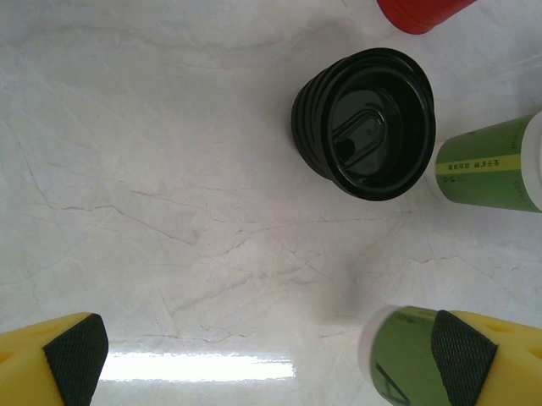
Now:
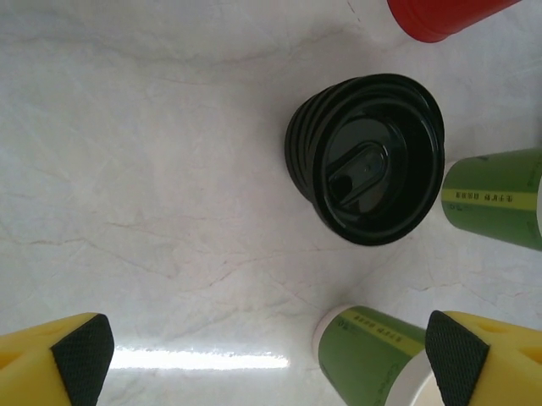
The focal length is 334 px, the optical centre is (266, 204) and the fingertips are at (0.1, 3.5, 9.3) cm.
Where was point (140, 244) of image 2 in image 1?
[162, 212]
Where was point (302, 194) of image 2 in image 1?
[308, 165]
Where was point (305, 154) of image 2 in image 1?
[312, 121]
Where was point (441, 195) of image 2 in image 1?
[435, 169]
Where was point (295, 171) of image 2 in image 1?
[302, 142]
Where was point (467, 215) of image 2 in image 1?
[460, 185]
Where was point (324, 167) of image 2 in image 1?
[330, 129]
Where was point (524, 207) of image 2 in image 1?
[510, 168]
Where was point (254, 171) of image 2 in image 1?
[263, 147]
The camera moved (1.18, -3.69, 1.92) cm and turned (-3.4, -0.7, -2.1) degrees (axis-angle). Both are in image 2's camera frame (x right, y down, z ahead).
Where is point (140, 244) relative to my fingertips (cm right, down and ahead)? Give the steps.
Match in image 1: (162, 212)
Lens distortion: small
Corrected for the turn = (162, 212) rotated by (3.4, 0.7, 2.1) degrees = (167, 188)
Parallax in y = 188 - 244 = -56 px
Pixels from centre = 188 - 204 = -16 px
Depth = (focal length * move down - pixels from centre * move ahead) / parallax = (334 * (-3.69) - (-16) * 1.92) / (-56) = (-1232.46 - (-30.72)) / (-56) = -1201.74 / (-56) = 21.5 cm
Right of the camera = (x - centre x) * depth / focal length = (140 - 266) * 21.5 / 334 = -8.1 cm
Down from the camera = (y - centre y) * depth / focal length = (244 - 204) * 21.5 / 334 = 2.6 cm
From the fingertips = (right, down, depth) - fingertips = (-8.1, 2.6, 21.5) - (0.1, 3.5, 9.3) = (-8.2, -0.9, 12.2) cm
Between the fingers? no
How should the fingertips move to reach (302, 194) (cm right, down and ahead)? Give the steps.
Match in image 1: (308, 165)
Lens distortion: small
Corrected for the turn = (308, 165) rotated by (3.4, 0.7, 2.1) degrees = (314, 146)
Parallax in y = 146 - 194 = -48 px
Pixels from centre = 146 - 204 = -58 px
Depth = (focal length * move down - pixels from centre * move ahead) / parallax = (334 * (-3.69) - (-58) * 1.92) / (-48) = (-1232.46 - (-111.36)) / (-48) = -1121.1 / (-48) = 23.4 cm
Right of the camera = (x - centre x) * depth / focal length = (302 - 266) * 23.4 / 334 = 2.5 cm
Down from the camera = (y - centre y) * depth / focal length = (194 - 204) * 23.4 / 334 = -0.7 cm
From the fingertips = (right, down, depth) - fingertips = (2.5, -0.7, 23.4) - (0.1, 3.5, 9.3) = (2.4, -4.2, 14.1) cm
Between the fingers? no
